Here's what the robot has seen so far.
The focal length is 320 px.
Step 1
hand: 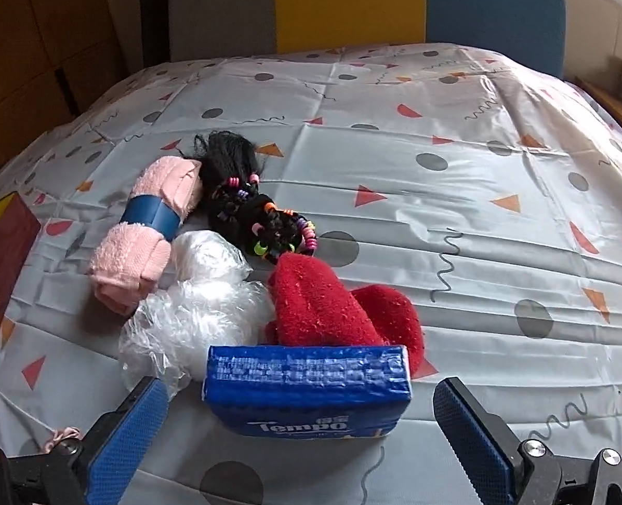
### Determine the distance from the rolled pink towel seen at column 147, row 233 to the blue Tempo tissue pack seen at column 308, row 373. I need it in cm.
13.8

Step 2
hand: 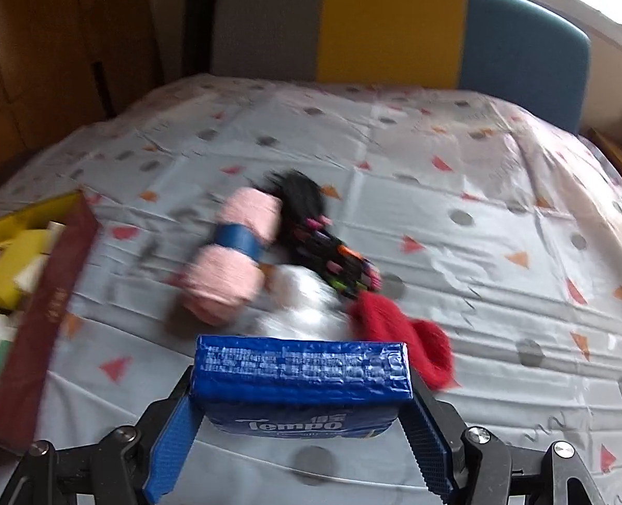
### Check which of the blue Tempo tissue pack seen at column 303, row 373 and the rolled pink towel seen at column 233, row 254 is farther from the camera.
rolled pink towel

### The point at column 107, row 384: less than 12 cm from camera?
No

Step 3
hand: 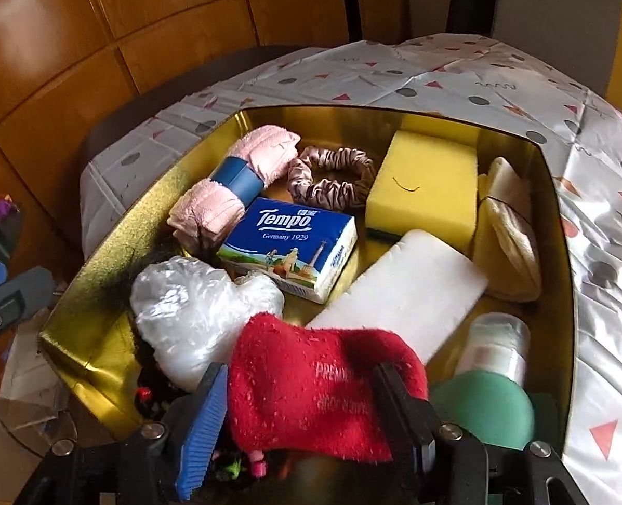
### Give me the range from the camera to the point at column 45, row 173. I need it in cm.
59.5

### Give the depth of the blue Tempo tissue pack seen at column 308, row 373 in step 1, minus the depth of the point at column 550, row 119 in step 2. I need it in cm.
-51.5

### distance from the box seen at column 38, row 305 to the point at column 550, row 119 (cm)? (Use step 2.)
103.8

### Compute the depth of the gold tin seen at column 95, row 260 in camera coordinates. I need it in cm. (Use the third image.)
18.3

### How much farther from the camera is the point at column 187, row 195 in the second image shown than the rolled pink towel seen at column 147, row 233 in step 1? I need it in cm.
17.3

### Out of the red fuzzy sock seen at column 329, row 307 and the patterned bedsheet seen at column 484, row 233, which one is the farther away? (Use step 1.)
patterned bedsheet

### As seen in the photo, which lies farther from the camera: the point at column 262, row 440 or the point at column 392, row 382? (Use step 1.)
point at column 262, row 440

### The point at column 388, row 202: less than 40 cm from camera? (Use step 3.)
Yes

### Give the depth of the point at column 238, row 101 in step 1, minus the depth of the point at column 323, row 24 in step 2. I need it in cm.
-30.0

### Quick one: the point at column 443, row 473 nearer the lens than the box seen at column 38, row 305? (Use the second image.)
Yes

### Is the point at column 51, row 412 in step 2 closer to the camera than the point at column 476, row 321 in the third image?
No

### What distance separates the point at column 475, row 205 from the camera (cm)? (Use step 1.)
23.2

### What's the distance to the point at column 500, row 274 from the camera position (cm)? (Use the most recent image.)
16.1

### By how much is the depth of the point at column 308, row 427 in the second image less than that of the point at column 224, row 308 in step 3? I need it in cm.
2.8

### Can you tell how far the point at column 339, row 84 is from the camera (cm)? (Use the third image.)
42.2

